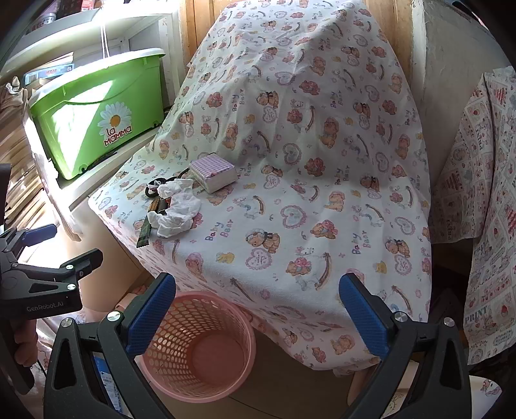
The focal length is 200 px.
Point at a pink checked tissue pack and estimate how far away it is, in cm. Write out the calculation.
Position in the image: (210, 170)
Opposite edges: (196, 180), (229, 162)
Size in pixels = √((229 - 196)² + (180 - 162)²) = 38 px
Actual size ≈ 5.7 cm
Depth = focal length × actual size / size in pixels = 200 × 5.7 / 38 = 30.0 cm
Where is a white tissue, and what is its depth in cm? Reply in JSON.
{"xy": [185, 205], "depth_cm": 24.0}
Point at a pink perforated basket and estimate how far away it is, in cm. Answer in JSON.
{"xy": [199, 355], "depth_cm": 45.4}
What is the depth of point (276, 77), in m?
0.258
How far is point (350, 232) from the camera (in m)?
0.217
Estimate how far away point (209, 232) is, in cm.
22.9
